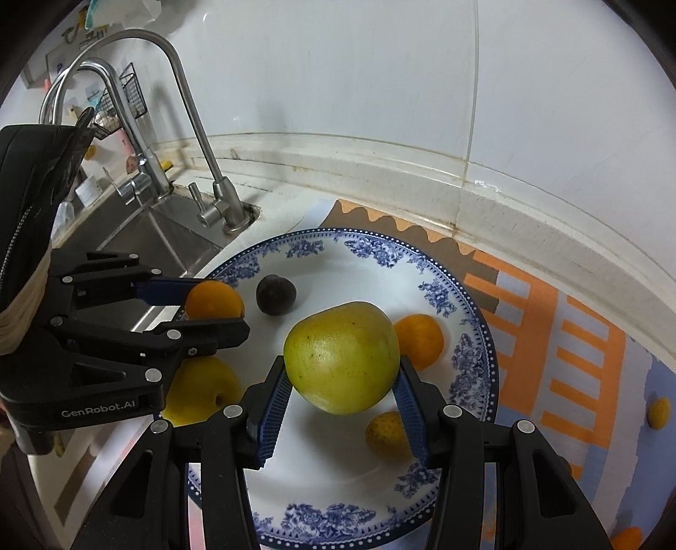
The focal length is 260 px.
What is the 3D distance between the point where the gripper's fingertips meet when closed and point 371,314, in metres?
0.041

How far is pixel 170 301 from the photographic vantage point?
0.463ft

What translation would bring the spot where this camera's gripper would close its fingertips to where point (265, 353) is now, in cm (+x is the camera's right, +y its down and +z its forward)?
(-5.1, 0.4, 2.9)

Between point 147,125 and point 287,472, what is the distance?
2.488 ft

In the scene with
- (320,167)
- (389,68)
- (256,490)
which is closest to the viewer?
(256,490)

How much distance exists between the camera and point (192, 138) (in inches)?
14.64

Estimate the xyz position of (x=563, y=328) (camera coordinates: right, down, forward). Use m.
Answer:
(0.164, 0.027, 0.140)

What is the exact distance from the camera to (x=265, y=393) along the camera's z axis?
0.289 ft

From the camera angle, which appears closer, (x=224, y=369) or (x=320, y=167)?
(x=224, y=369)

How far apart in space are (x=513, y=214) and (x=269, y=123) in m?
0.283

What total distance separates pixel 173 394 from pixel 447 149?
249mm

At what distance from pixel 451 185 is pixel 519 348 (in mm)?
136

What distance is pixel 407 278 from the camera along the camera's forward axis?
175 millimetres

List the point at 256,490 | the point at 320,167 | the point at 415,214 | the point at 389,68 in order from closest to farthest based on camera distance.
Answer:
1. the point at 256,490
2. the point at 389,68
3. the point at 415,214
4. the point at 320,167

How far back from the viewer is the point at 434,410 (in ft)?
0.250

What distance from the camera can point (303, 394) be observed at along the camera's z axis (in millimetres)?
100

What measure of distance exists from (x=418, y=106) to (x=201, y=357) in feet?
0.752

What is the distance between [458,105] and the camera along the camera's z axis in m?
0.144

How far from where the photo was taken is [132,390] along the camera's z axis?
64mm

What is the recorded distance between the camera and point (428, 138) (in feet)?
0.594

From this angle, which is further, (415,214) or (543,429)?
(415,214)

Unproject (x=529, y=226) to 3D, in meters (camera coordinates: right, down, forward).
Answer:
(0.150, -0.051, 0.165)

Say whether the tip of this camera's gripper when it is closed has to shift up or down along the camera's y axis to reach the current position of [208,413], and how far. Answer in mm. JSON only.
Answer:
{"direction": "down", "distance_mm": 23}

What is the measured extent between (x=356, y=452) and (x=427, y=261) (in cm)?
13.2

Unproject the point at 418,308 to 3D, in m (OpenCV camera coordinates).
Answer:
(0.048, 0.011, 0.162)

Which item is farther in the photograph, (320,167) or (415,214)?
(320,167)

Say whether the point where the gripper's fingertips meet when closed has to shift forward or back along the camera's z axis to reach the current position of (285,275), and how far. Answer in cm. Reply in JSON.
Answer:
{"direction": "forward", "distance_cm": 6.4}
